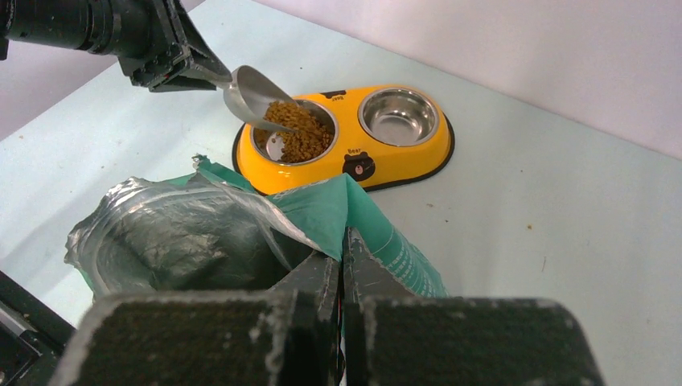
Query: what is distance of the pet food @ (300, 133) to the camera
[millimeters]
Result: 556 mm.
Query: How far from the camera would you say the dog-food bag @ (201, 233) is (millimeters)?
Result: 173 mm.
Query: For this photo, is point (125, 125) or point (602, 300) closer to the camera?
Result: Point (602, 300).
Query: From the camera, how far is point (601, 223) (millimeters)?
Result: 528 mm.
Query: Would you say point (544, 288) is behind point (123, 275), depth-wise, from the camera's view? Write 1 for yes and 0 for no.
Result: 1
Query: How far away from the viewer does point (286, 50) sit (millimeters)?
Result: 725 mm.
